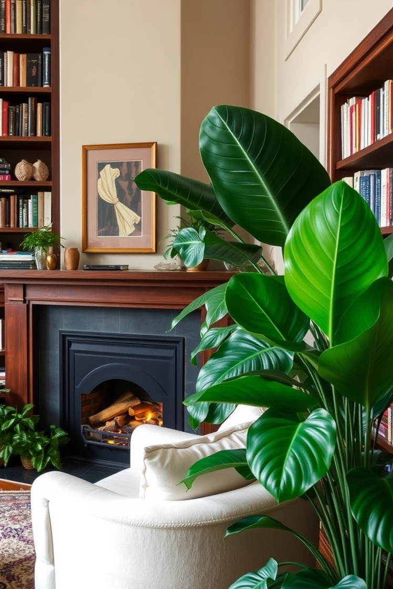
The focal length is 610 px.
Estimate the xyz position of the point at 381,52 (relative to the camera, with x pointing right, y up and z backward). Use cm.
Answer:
(63, 83, -209)

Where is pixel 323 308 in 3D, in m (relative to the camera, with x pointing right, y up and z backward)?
(0.21, -0.02, -1.02)

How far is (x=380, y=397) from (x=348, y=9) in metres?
1.80

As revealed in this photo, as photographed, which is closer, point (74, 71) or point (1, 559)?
point (1, 559)

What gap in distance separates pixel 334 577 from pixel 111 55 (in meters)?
3.26

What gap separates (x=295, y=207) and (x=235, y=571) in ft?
3.45

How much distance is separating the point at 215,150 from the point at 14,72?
3.15 m

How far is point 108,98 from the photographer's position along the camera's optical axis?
12.2ft

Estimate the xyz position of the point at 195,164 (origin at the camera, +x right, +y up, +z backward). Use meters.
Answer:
(-0.01, 0.85, -3.98)

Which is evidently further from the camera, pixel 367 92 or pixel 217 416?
pixel 367 92

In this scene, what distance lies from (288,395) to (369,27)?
5.16 feet

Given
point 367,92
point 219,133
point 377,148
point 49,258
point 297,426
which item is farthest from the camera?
point 49,258

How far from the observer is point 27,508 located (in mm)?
3125

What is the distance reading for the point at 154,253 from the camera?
369 cm

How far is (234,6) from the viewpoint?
404 centimetres

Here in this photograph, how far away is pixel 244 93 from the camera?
410 cm

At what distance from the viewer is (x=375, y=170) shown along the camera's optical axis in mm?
2306

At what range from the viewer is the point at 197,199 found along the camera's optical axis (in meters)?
1.66

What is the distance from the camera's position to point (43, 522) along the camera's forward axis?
6.41ft

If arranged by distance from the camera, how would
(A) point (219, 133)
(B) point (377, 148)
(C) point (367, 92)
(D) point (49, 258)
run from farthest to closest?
(D) point (49, 258)
(C) point (367, 92)
(B) point (377, 148)
(A) point (219, 133)

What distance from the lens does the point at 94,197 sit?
12.3 feet

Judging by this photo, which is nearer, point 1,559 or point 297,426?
point 297,426

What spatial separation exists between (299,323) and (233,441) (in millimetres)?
937
